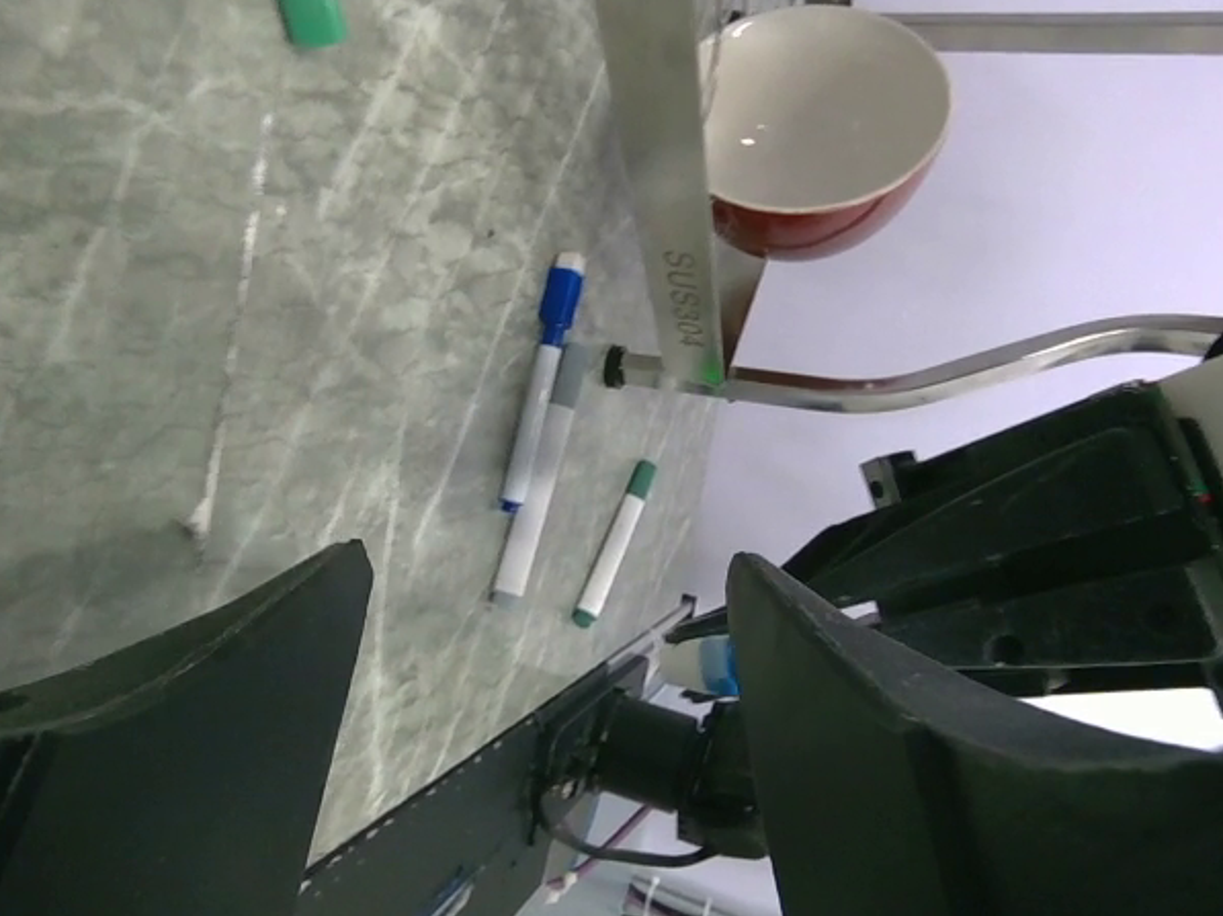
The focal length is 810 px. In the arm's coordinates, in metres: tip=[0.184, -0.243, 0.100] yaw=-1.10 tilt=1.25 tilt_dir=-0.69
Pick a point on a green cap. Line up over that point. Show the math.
Green cap: at (300, 9)
Spot straight below the gripper: (175, 483)
Gap right in the picture ≈ 0.053 m
Gap up in the picture ≈ 0.093 m
Picture right, in the arm's axes = (cos(yaw), sin(yaw)) = (cos(-1.10), sin(-1.10)) = (0.454, -0.891)
Picture up, in the arm's axes = (-sin(yaw), cos(yaw)) = (0.891, 0.454)
Move = gap right × picture right + gap up × picture up = 0.053 × (0.454, -0.891) + 0.093 × (0.891, 0.454) = (0.107, -0.005) m
New position = tip + move = (0.184, -0.243) + (0.107, -0.005) = (0.291, -0.248) m
Length of the move = √(0.107² + (-0.005)²) = 0.107 m
Lined up already (within 0.02 m)? 0.107 ≥ 0.02, so no
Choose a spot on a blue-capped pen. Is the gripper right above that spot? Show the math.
Blue-capped pen: at (564, 285)
Spot straight below the gripper: (175, 483)
Gap right in the picture ≈ 0.193 m
Gap up in the picture ≈ -0.003 m
Picture right, in the arm's axes = (cos(yaw), sin(yaw)) = (cos(-1.10), sin(-1.10)) = (0.454, -0.891)
Picture up, in the arm's axes = (-sin(yaw), cos(yaw)) = (0.891, 0.454)
Move = gap right × picture right + gap up × picture up = 0.193 × (0.454, -0.891) + (-0.003) × (0.891, 0.454) = (0.085, -0.173) m
New position = tip + move = (0.184, -0.243) + (0.085, -0.173) = (0.269, -0.416) m
Length of the move = √(0.085² + (-0.173)²) = 0.193 m
Lined up (within 0.02 m)? 0.193 ≥ 0.02, so no
